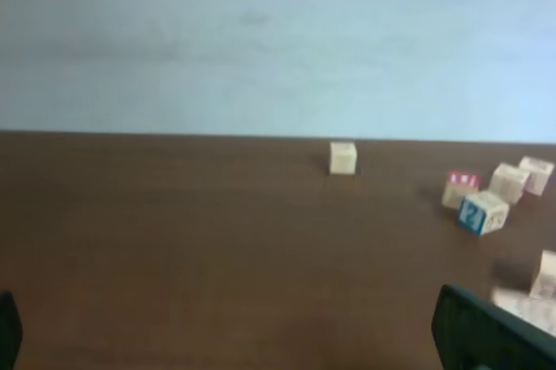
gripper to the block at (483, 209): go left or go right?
right
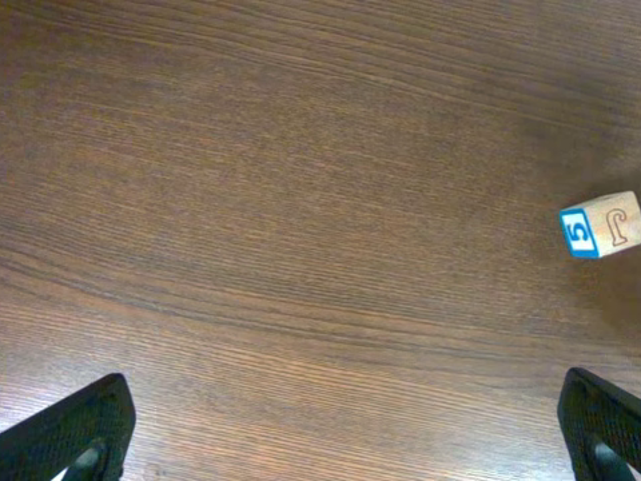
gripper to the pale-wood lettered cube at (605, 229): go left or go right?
right
